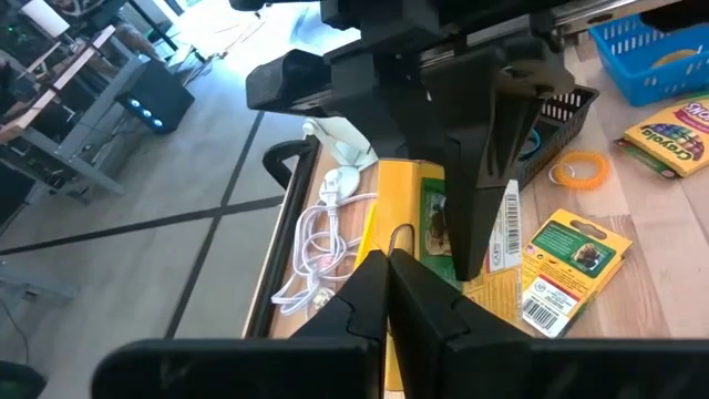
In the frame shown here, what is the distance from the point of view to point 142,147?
11.255ft

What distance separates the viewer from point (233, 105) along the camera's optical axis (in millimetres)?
3025

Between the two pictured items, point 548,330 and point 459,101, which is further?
point 548,330

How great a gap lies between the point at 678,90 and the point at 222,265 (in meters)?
1.943

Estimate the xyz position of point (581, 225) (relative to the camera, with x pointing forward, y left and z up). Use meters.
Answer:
(0.342, -0.215, -0.022)

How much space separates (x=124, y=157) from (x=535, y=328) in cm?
396.7

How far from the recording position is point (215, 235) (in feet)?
6.914

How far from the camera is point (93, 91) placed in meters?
3.179

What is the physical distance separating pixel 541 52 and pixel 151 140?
3949 millimetres

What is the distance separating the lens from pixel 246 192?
220.9 cm

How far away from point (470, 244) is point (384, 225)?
0.119 feet

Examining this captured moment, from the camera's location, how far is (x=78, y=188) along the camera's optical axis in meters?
3.259

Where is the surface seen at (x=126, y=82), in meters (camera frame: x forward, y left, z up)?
(3.168, 2.051, 1.072)

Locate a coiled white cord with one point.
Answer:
(316, 249)

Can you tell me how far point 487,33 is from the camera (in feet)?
0.361

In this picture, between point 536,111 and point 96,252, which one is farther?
point 96,252

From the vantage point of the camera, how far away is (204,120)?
3123 mm

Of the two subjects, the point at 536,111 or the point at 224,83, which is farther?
the point at 224,83
